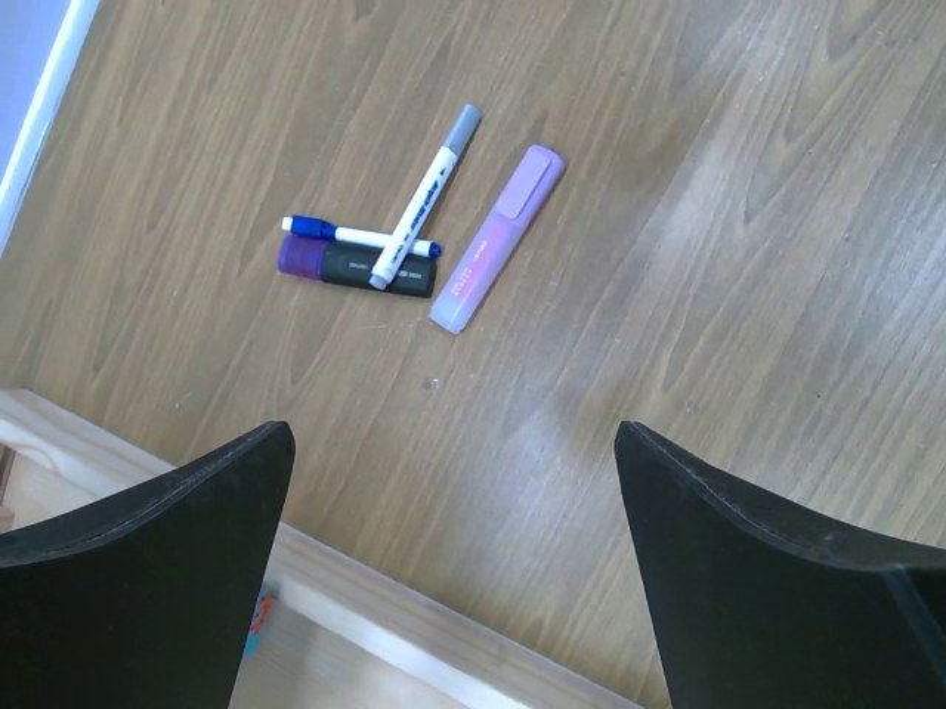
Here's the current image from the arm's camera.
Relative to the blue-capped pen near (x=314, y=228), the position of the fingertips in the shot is lower.
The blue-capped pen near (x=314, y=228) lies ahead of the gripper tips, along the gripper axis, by 23 cm.
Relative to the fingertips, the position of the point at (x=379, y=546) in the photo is lower.
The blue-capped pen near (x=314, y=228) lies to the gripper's left.
